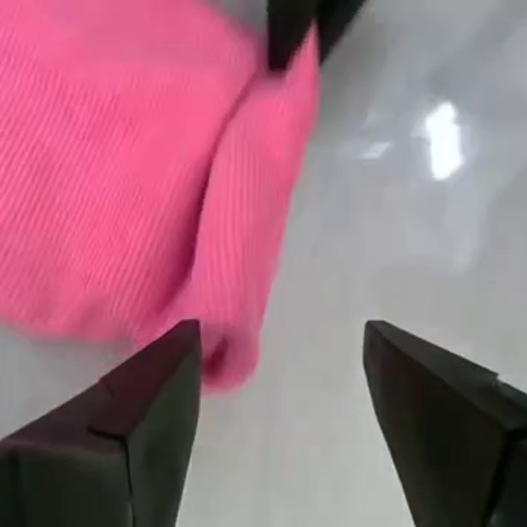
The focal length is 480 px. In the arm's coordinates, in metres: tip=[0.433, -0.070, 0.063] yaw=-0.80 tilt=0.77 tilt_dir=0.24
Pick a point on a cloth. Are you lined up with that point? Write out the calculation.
Cloth: pixel (38, 148)
Spot straight below the gripper: (213, 367)
Error right in the image ≈ -0.058 m
Error up in the image ≈ 0.064 m
Image right, in the arm's axes = (cos(yaw), sin(yaw)) = (cos(-0.80), sin(-0.80)) = (0.697, -0.717)
Image up, in the arm's axes = (-sin(yaw), cos(yaw)) = (0.717, 0.697)
Move = error right × image right + error up × image up = -0.058 × (0.697, -0.717) + 0.064 × (0.717, 0.697) = (0.005, 0.086) m
New position = tip + move = (0.433, -0.070) + (0.005, 0.086) = (0.438, 0.016) m
Length of the move = √(0.005² + 0.086²) = 0.086 m
Lined up (within 0.02 m)? 0.086 ≥ 0.02, so no
